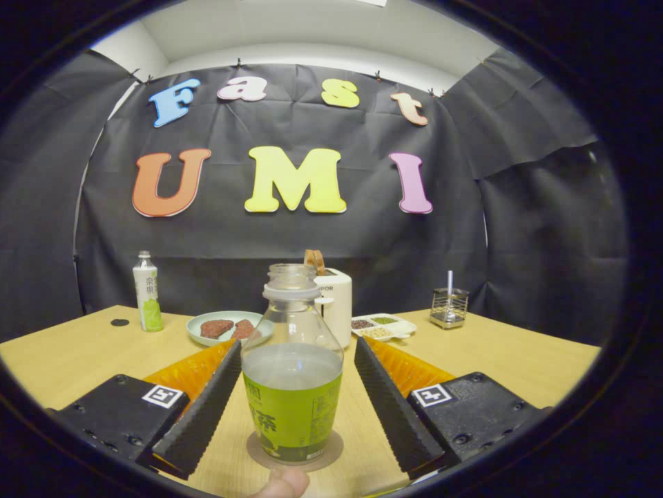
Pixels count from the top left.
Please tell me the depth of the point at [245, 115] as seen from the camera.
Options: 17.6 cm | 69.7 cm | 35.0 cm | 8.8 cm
69.7 cm
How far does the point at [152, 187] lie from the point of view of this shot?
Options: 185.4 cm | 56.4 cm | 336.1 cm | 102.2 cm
56.4 cm
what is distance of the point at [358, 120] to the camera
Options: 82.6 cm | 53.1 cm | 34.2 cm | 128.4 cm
82.6 cm
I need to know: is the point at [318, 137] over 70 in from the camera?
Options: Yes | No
No
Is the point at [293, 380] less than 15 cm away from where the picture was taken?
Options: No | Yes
Yes
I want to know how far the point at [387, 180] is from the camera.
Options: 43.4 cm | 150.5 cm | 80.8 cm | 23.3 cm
80.8 cm
